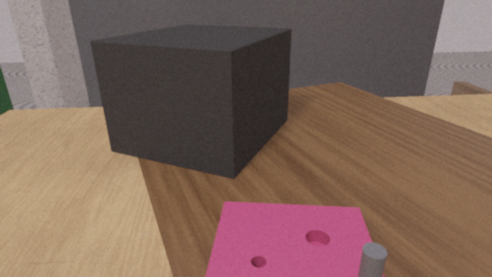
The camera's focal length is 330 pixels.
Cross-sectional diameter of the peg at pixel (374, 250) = 0.5 cm
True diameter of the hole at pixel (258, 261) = 0.6 cm
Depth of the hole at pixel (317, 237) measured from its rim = 0.6 cm
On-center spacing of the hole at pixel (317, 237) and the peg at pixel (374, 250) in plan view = 4.4 cm
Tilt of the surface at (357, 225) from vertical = 90°
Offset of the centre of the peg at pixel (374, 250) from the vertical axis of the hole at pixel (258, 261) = 4.1 cm
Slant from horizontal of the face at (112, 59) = 90°
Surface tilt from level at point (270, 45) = 90°
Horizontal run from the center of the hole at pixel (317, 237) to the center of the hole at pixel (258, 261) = 2.6 cm
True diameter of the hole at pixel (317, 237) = 1.0 cm
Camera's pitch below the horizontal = 24°
